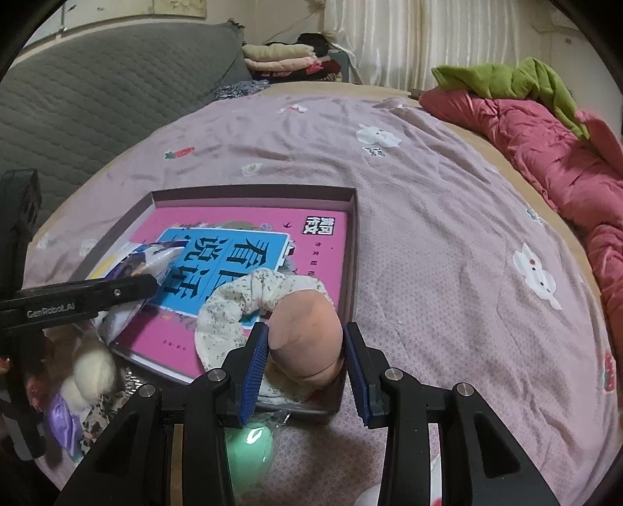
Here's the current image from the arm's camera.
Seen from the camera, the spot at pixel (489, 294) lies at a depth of 18 centimeters.
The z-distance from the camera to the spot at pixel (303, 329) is 10 centimeters.
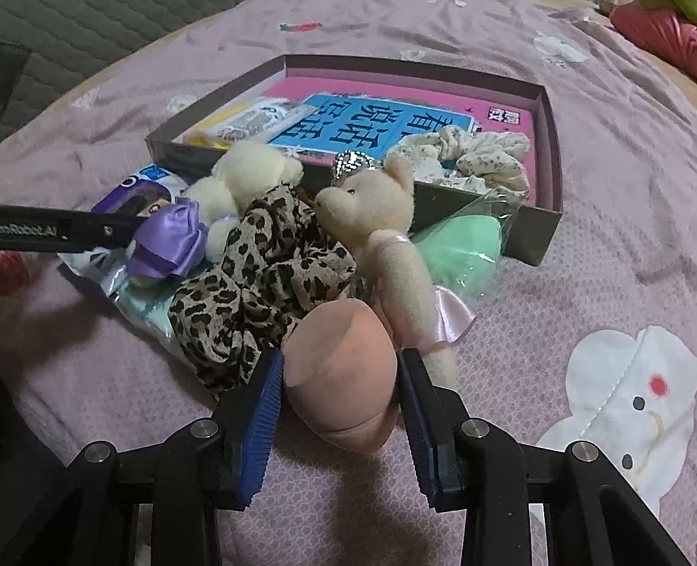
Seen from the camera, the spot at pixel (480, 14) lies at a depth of 53 centimeters.
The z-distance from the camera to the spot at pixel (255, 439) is 8 centimeters.
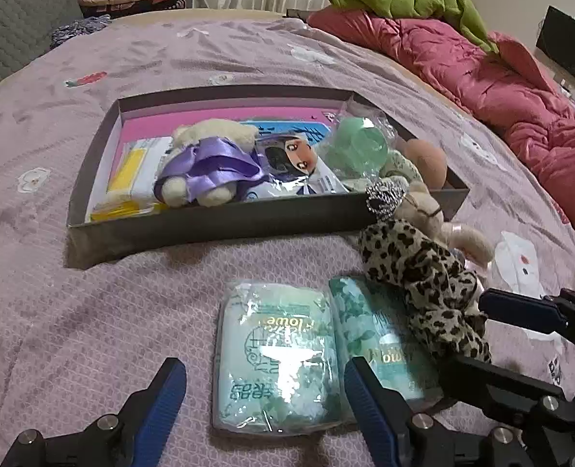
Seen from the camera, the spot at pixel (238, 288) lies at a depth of 15 centimeters.
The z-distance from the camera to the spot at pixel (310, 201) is 18 centimeters.
